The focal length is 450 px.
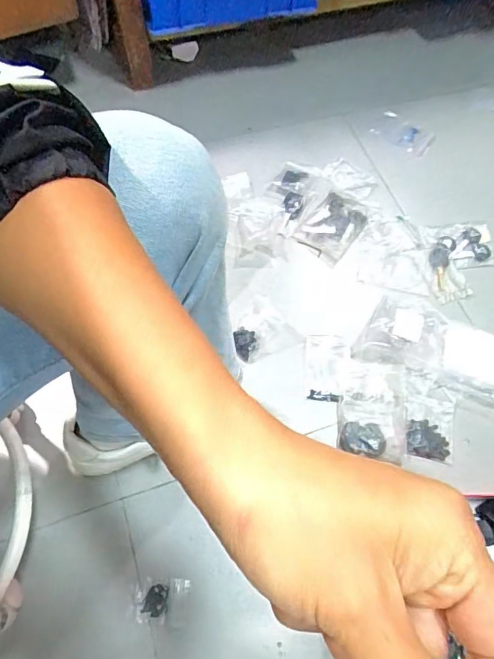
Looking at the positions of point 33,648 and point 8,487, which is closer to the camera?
point 33,648

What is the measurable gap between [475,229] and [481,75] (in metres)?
0.454

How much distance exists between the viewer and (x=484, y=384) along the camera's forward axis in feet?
2.186

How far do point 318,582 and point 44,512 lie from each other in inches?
21.82

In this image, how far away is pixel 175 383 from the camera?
143 millimetres

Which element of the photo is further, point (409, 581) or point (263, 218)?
point (263, 218)

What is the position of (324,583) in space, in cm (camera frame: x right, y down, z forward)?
(2.1, 6.8, 12.0)

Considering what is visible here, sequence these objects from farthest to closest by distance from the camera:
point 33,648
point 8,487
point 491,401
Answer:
1. point 491,401
2. point 8,487
3. point 33,648

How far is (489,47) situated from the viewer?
1033 mm

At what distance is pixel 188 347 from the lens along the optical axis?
0.153m

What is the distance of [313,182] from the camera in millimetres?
826

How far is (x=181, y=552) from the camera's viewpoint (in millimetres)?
556

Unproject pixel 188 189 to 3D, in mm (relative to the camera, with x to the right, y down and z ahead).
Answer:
(-31, -75, 238)

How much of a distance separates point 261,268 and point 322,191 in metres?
0.199

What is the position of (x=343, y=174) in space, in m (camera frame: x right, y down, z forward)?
(0.182, -0.293, 0.844)

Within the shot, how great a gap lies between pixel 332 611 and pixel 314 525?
0.021 meters

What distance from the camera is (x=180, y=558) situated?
21.79 inches

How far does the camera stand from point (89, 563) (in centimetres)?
54.8

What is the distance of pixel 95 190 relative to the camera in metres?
0.182

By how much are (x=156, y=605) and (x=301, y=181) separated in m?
0.694

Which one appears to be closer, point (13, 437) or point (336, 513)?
point (336, 513)

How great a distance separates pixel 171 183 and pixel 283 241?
0.552 meters

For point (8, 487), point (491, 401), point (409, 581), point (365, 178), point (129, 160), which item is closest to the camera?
point (409, 581)
